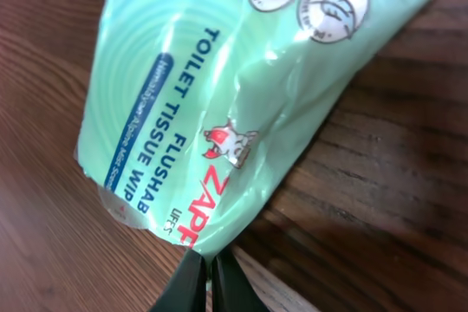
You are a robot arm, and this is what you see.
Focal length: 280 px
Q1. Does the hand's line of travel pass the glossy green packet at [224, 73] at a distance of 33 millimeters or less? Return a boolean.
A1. false

